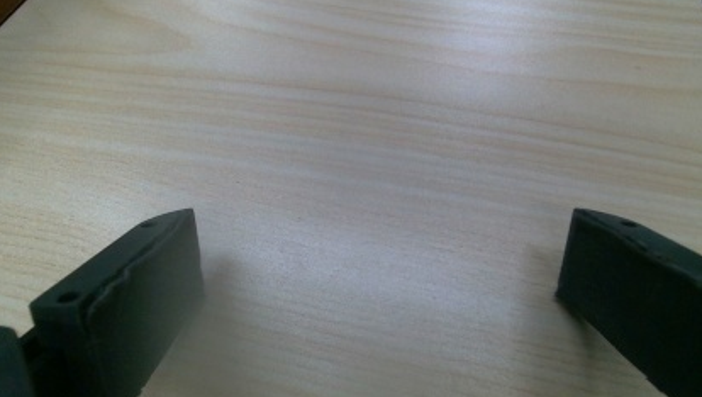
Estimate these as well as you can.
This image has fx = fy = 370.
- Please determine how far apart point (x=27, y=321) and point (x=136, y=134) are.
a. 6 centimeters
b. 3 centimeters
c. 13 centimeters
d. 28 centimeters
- a
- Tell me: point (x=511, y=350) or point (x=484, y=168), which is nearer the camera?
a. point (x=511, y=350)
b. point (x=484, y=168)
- a
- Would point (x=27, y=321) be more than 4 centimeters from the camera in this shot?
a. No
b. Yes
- b
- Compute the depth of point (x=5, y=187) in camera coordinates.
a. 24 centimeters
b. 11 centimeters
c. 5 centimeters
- b
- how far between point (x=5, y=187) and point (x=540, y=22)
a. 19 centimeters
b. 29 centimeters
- a
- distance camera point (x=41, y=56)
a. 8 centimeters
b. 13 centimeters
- b
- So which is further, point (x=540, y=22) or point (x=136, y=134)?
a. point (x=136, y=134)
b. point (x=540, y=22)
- b
